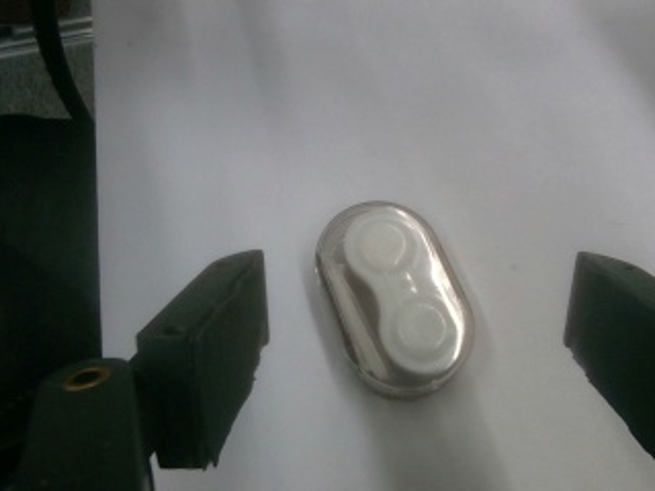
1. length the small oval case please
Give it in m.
0.067
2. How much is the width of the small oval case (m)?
0.040
